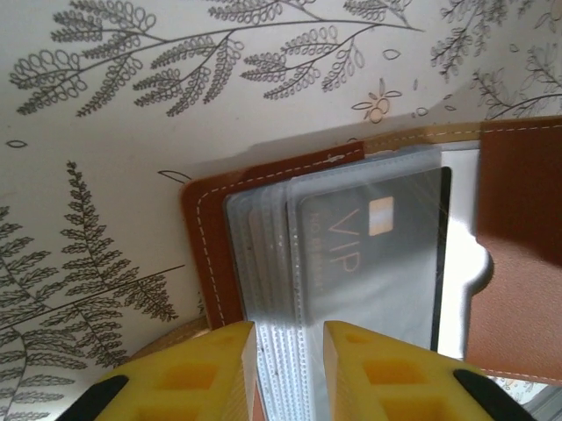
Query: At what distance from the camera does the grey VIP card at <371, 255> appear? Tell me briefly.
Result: Roughly 109 millimeters from the viewpoint.
